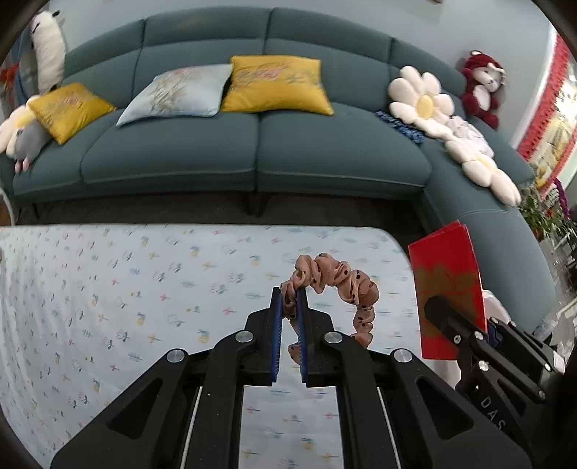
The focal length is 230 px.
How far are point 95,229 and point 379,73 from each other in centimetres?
142.2

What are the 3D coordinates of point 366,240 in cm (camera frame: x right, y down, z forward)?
(14.3, 1.1, 39.5)

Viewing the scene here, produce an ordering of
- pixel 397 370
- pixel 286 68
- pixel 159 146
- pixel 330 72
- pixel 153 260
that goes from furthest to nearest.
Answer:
pixel 330 72
pixel 286 68
pixel 159 146
pixel 153 260
pixel 397 370

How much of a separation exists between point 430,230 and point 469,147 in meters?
0.555

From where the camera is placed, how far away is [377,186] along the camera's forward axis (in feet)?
2.594

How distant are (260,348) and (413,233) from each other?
118.5 cm

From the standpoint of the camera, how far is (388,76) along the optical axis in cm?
97.0

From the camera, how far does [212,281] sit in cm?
30.7

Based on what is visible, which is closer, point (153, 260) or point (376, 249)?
point (153, 260)

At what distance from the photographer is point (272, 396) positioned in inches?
8.71

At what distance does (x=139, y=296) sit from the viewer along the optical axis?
10.65 inches

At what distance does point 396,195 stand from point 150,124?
101.2cm

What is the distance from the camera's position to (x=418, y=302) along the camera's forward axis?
0.462 ft

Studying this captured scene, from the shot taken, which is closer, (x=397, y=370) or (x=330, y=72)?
(x=397, y=370)

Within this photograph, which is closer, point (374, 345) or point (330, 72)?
point (374, 345)

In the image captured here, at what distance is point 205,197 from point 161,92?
1.684 feet

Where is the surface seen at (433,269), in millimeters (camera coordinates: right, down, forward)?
(101, 24, 131)

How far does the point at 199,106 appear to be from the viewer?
662mm

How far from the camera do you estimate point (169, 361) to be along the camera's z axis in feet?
0.198

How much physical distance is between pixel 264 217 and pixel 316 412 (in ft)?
2.728

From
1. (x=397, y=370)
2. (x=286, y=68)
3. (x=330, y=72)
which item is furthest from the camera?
(x=330, y=72)

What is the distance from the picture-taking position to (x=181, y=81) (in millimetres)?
649

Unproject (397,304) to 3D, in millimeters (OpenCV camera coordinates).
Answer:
(175, 113, 321)
